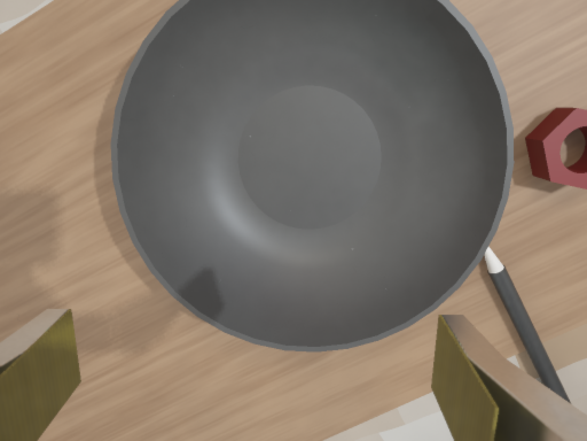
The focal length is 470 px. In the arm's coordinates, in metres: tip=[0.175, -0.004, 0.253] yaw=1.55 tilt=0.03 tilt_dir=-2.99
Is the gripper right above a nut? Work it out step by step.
Nut: pixel (549, 145)
Spot straight below the gripper: (283, 202)
Error right in the picture ≈ 0.137 m
Error up in the picture ≈ 0.035 m
Picture right, in the arm's axes = (cos(yaw), sin(yaw)) = (cos(1.55), sin(1.55)) = (0.021, 1.000)
Picture up, in the arm's axes = (-sin(yaw), cos(yaw)) = (-1.000, 0.021)
Move = error right × picture right + error up × picture up = 0.137 × (0.021, 1.000) + 0.035 × (-1.000, 0.021) = (-0.032, 0.138) m
New position = tip + move = (0.175, -0.004) + (-0.032, 0.138) = (0.143, 0.134) m
Length of the move = √((-0.032)² + 0.138²) = 0.142 m
Lined up (within 0.02 m)? 0.142 ≥ 0.02, so no
